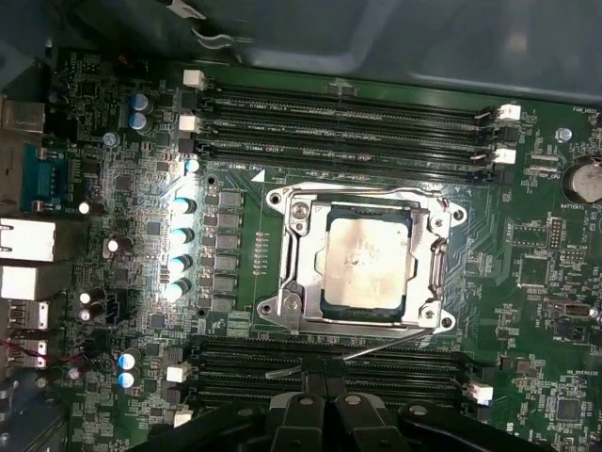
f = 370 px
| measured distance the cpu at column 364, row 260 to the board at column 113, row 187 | 13 centimetres |
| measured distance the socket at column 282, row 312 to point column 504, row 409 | 13 centimetres |
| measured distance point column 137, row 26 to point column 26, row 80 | 6 centimetres |
